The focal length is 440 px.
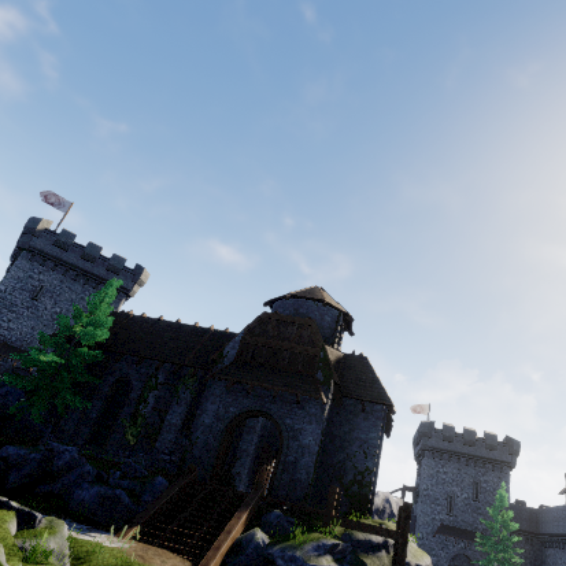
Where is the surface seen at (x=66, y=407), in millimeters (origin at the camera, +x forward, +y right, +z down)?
(28004, -12345, 7338)

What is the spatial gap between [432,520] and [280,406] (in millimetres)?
37442

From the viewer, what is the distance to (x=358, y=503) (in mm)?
22511

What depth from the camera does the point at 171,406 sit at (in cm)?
2664

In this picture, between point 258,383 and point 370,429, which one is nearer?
point 258,383

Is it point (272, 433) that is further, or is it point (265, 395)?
point (272, 433)

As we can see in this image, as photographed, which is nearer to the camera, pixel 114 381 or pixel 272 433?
pixel 114 381

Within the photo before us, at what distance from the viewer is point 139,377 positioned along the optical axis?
92.3 ft

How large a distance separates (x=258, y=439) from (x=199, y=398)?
7.84 meters

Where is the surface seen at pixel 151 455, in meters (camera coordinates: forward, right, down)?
(25.49, -6.88, 9.44)

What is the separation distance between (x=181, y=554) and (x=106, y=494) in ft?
13.7

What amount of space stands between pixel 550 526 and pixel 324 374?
40447 millimetres

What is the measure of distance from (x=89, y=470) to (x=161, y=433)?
25.2 ft

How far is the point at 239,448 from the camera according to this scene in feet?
98.6

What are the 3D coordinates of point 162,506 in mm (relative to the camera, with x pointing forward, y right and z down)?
(17060, -4203, 8163)

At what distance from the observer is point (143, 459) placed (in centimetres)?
2541

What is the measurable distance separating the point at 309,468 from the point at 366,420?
4968 millimetres

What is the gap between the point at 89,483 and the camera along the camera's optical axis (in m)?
17.7

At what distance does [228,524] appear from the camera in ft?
52.6

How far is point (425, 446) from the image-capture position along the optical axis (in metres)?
52.1

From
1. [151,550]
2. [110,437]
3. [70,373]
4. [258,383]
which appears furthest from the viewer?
[70,373]

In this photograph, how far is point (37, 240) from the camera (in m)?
44.8

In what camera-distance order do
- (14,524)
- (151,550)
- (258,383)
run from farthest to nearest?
1. (258,383)
2. (151,550)
3. (14,524)
